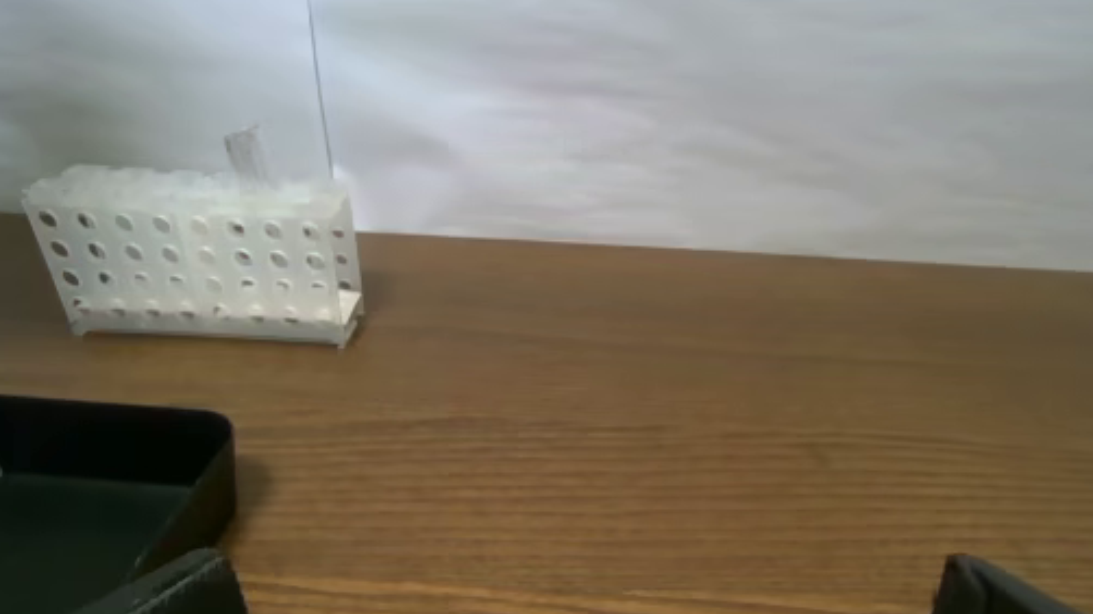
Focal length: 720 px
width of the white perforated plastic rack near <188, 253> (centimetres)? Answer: Approximately 10.2 centimetres.
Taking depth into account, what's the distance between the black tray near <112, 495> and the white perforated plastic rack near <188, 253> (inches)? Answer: 6.5 inches or so.
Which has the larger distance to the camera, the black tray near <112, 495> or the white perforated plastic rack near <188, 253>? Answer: The white perforated plastic rack is further.
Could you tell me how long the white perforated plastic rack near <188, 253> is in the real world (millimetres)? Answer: around 188 millimetres
